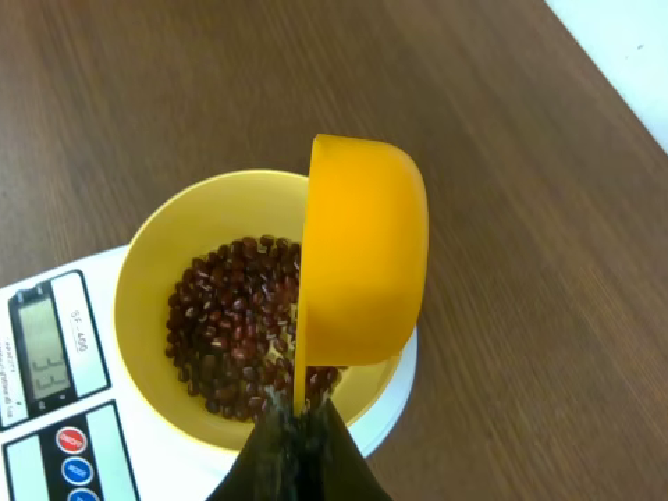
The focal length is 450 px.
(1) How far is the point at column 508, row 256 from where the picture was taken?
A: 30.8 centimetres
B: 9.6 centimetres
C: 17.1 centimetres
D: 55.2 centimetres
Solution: A
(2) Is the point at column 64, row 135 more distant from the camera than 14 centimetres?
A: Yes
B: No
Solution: A
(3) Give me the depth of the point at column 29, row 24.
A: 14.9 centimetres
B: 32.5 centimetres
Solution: B
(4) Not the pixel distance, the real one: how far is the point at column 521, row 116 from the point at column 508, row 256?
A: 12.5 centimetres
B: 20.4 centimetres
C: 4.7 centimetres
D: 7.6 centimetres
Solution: A
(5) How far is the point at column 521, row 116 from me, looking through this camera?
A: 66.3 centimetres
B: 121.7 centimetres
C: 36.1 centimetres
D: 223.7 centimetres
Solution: C
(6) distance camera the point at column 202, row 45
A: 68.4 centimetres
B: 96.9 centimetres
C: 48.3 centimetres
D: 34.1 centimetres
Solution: D
